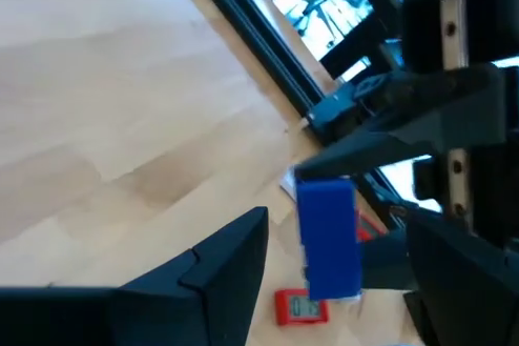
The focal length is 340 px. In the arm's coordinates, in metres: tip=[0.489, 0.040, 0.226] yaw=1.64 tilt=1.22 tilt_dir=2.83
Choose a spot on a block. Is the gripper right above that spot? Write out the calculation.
Block: pixel (328, 238)
Where the gripper would land: (335, 222)
Gap right in the image ≈ 0.000 m
Gap up in the image ≈ -0.004 m
Image right, in the arm's axes = (cos(yaw), sin(yaw)) = (cos(1.64), sin(1.64)) = (-0.069, 0.998)
Image up, in the arm's axes = (-sin(yaw), cos(yaw)) = (-0.998, -0.069)
Move = gap right × image right + gap up × image up = 0.000 × (-0.069, 0.998) + (-0.004) × (-0.998, -0.069) = (0.004, 0.000) m
Goal = tip + move = (0.489, 0.040) + (0.004, 0.000) = (0.493, 0.040) m
Distance to move = √(0.004² + 0.000²) = 0.004 m
Lined up (within 0.02 m)? 0.004 < 0.02, so yes
